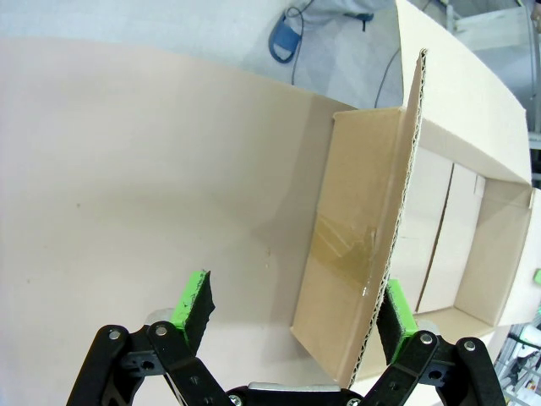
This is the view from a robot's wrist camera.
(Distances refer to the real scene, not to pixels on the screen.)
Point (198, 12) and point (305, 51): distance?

47.2 cm.

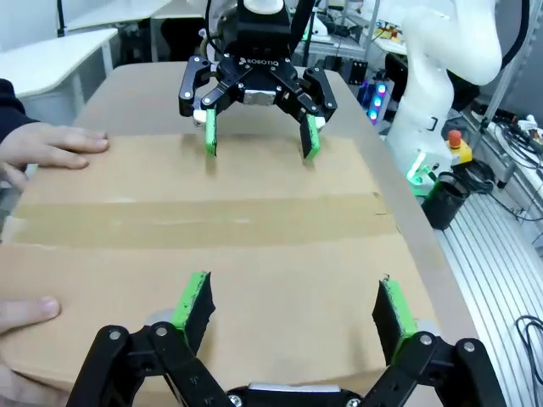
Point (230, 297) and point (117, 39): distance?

287.6 cm.

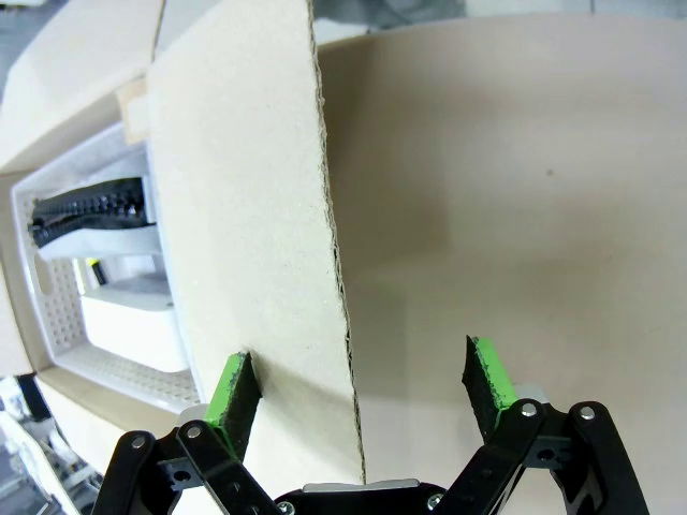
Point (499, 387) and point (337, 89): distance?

20.5 cm.

